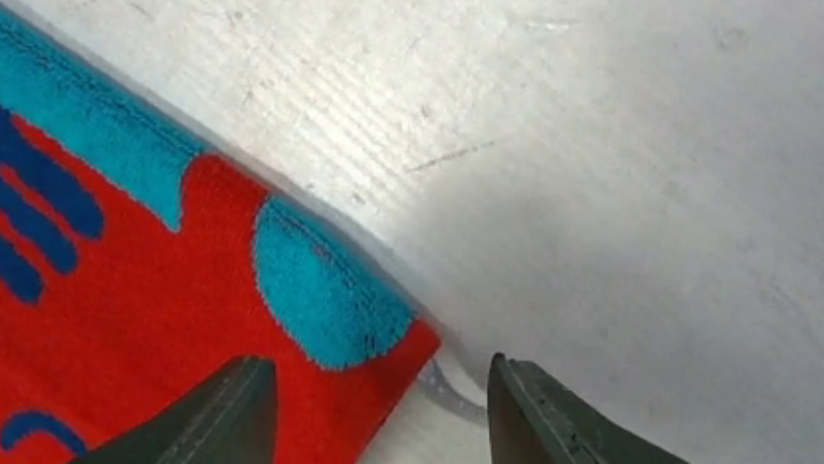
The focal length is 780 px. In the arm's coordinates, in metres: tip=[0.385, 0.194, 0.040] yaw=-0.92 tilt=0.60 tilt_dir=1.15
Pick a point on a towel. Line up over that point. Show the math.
Towel: at (4, 262)
Where the gripper would land: (415, 294)
Gap right in the picture: about -0.118 m
Gap up in the picture: about -0.006 m (measured parallel to the ground, though from here the point appears above the landing spot)
Picture right, in the arm's axes = (cos(yaw), sin(yaw)) = (cos(-0.92), sin(-0.92)) = (0.606, -0.796)
Picture up, in the arm's axes = (-sin(yaw), cos(yaw)) = (0.796, 0.606)
Move = gap right * picture right + gap up * picture up = -0.118 * (0.606, -0.796) + (-0.006) * (0.796, 0.606) = (-0.076, 0.090) m
Goal = tip + move = (0.385, 0.194) + (-0.076, 0.090) = (0.309, 0.284) m
Length of the move = sqrt((-0.076)^2 + 0.090^2) = 0.118 m
Lined up to begin with (within 0.02 m)? 0.118 >= 0.02, so no
